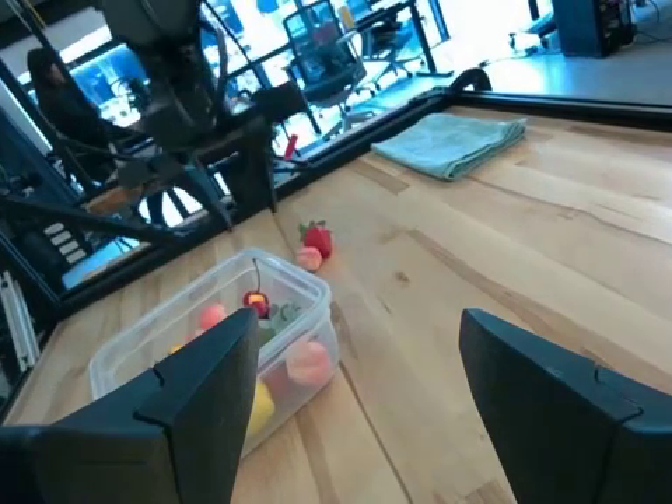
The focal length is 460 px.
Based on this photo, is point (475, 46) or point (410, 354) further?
point (475, 46)

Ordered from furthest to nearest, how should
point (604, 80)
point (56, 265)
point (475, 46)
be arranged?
point (475, 46) → point (604, 80) → point (56, 265)

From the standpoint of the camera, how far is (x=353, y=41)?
3392 millimetres

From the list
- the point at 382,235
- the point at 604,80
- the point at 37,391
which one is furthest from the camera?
the point at 604,80

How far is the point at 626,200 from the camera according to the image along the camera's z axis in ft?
1.190

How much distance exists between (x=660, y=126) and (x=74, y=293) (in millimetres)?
795

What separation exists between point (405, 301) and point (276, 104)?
0.203 meters

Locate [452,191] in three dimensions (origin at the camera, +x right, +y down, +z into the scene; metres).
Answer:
(0.128, -0.067, 0.502)

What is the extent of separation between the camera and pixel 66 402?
1.566ft

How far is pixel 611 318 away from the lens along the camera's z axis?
0.277 m

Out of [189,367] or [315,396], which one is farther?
[315,396]

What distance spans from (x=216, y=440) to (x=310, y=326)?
8.41 inches

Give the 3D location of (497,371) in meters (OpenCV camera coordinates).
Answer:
(0.032, 0.023, 0.089)

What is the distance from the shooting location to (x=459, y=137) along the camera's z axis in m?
0.596

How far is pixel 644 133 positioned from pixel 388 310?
0.302 m

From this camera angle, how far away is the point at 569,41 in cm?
324.3

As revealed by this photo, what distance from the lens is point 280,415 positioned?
0.312 meters

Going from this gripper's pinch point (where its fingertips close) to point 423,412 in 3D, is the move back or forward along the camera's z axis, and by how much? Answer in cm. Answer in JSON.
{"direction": "forward", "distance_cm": 16.8}

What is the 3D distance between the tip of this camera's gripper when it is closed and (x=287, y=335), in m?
0.174

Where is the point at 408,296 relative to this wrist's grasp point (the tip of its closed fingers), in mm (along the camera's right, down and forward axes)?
(51, 18, 270)

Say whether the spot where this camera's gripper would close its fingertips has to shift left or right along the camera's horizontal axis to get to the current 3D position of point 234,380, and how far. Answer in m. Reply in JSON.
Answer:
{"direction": "left", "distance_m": 0.027}

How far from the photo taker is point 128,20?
12.54 inches

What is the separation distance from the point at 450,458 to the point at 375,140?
59.3cm

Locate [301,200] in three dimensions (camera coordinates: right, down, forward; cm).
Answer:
(-5.2, -7.6, 68.4)

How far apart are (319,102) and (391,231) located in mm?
3163

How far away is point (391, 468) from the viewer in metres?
0.254

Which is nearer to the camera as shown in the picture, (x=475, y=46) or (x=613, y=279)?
(x=613, y=279)
